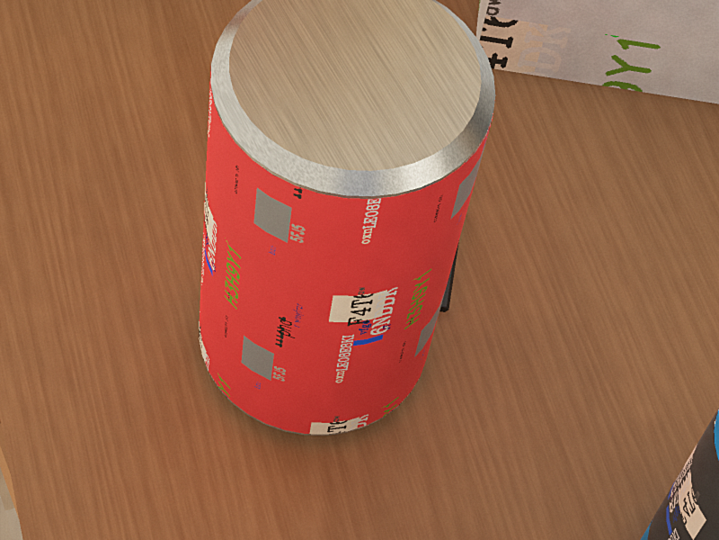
distance from camera to the surface at [397, 99] in m? Answer in JSON.
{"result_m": 0.376}
Report the depth value at the surface at [597, 221]. Give it in m. Answer in JSON.
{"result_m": 0.515}
the depth at the surface at [564, 308] in m? Answer in JSON.
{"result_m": 0.496}
distance from camera to the can at [335, 202] in m? Answer in JSON.
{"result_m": 0.367}
